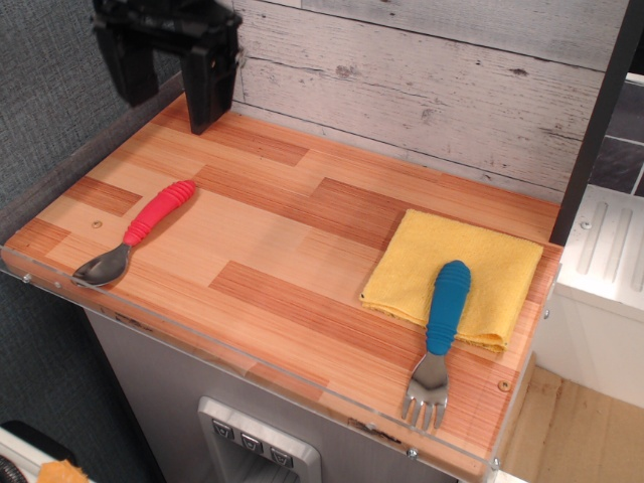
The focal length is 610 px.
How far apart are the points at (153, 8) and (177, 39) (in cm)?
2.1
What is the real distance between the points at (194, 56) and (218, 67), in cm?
1.5
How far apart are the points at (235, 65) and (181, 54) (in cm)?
3.5
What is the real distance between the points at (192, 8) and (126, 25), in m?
0.050
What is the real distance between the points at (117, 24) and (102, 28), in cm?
1.0
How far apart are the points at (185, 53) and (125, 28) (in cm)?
4.2
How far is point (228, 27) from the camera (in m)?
0.315
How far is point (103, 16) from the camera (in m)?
0.350
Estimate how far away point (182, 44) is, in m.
0.337
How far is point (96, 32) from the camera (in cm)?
35.0
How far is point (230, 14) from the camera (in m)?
0.321
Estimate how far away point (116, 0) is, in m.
0.334
